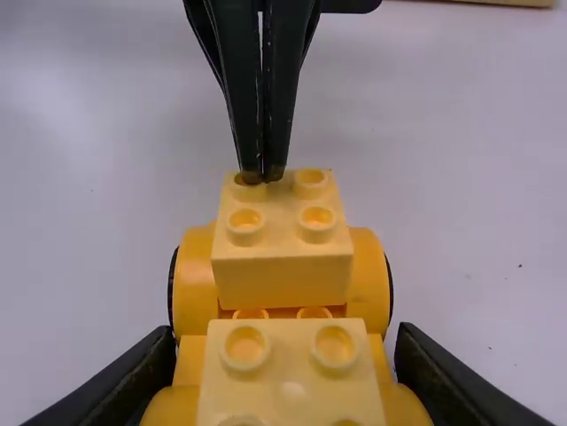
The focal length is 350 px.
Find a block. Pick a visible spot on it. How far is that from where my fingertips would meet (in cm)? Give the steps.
Where the fingertips would meet: at (287, 344), depth ≈ 9.5 cm
Block: at (282, 271), depth ≈ 7.9 cm
Forward = object depth − fingertip depth = 7.9 − 9.5 = -1.6 cm
Right of the fingertips ≈ -0.1 cm
Down from the fingertips ≈ -2.3 cm
Distance = √(forward² + right² + down²) = √((-1.6)² + (-0.1)² + (-2.3)²) = 2.8 cm
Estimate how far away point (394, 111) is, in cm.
20.6
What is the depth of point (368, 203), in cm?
15.3
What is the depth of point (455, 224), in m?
0.15
